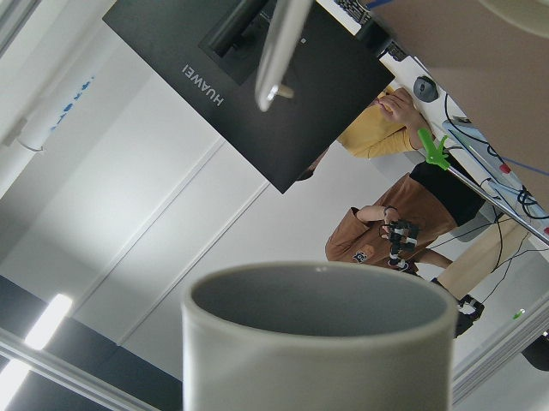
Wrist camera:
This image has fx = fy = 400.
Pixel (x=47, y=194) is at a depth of 102.4 inches.
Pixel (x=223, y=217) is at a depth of 110.3 inches.
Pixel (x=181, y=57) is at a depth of 31.6 inches.
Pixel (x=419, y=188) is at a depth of 78.4 inches.
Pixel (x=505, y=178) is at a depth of 45.1 inches.
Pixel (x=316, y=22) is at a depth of 30.1 inches.
